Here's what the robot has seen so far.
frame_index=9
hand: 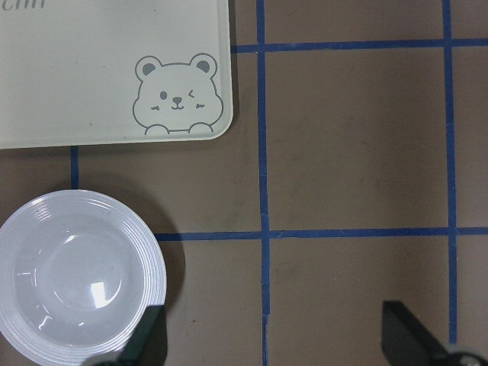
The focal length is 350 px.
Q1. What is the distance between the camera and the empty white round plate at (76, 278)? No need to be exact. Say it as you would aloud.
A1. Four hundred fifty-four millimetres.

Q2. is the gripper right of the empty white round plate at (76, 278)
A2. Yes.

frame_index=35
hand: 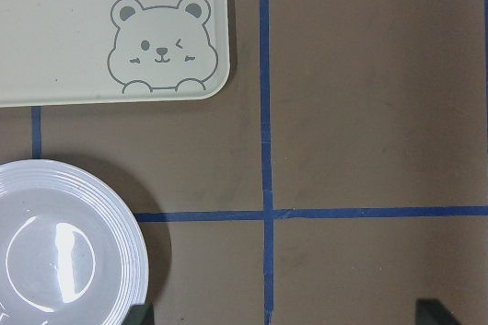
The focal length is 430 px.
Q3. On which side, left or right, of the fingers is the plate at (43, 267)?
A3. Left.

